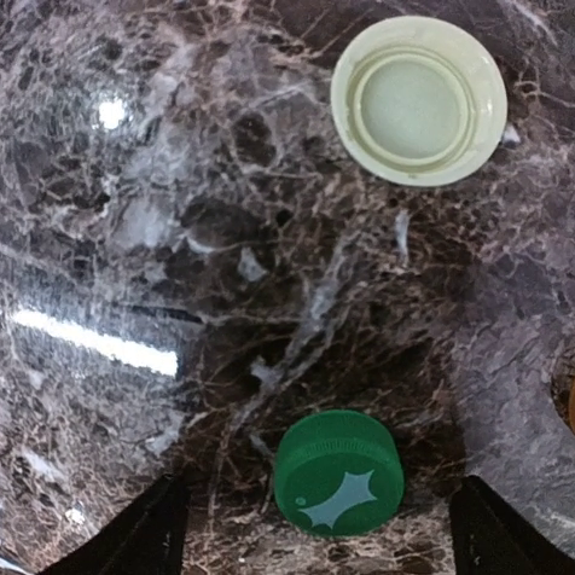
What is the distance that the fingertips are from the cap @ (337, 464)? 0.022 m.
